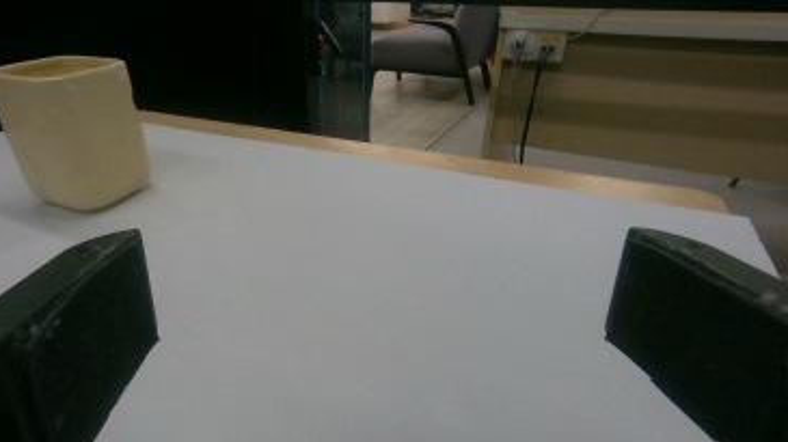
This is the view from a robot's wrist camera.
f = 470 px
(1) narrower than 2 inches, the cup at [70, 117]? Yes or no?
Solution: no
